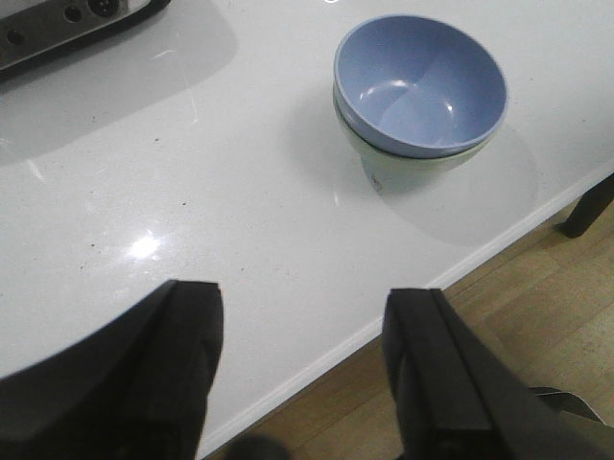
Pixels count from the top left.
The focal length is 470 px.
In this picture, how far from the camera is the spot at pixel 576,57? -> About 0.454 meters.
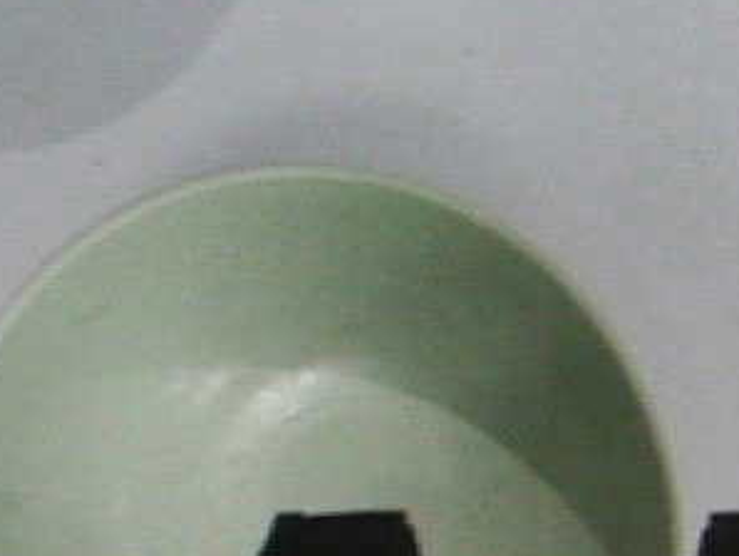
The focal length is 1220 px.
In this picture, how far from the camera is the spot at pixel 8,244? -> About 0.296 meters.
